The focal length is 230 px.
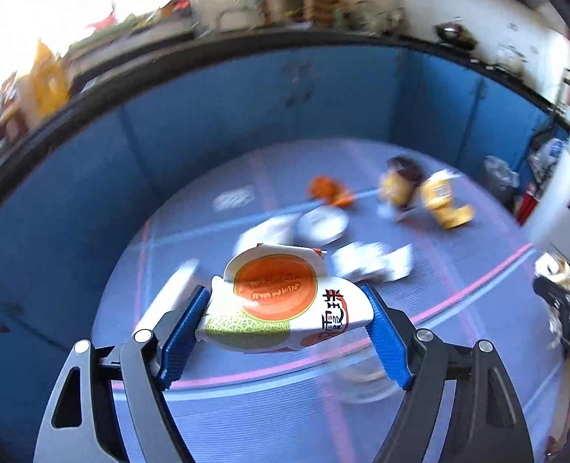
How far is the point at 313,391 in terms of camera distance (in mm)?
145

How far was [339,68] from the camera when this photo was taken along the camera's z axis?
1.789 feet

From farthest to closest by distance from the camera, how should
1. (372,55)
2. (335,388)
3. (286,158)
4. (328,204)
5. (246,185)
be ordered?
(372,55)
(286,158)
(246,185)
(328,204)
(335,388)

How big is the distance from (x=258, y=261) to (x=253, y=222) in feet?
0.52

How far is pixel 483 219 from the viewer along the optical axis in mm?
240

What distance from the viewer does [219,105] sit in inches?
13.90

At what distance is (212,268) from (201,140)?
253mm

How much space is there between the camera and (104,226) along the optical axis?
11.17 inches

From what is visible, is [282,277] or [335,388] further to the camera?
[335,388]

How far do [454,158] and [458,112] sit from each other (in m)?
0.31

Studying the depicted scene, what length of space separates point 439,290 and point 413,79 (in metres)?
1.40

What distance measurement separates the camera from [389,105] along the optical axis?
38.59 inches

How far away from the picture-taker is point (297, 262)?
0.346 feet

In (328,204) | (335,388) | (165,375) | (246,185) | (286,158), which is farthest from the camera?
(286,158)

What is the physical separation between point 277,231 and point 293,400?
0.14 metres

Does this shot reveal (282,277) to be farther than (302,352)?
No

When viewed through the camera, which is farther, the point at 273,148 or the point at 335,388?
the point at 273,148

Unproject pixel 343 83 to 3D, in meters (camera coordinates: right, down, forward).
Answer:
(0.183, -0.457, 0.605)

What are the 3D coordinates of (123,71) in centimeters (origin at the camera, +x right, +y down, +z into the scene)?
(-22.3, -22.1, 20.7)

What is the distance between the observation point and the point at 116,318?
183mm

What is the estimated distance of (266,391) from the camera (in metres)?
0.15

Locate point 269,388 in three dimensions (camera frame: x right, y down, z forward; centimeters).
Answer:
(-1.1, 11.9, 14.9)

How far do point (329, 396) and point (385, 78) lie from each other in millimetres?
1105
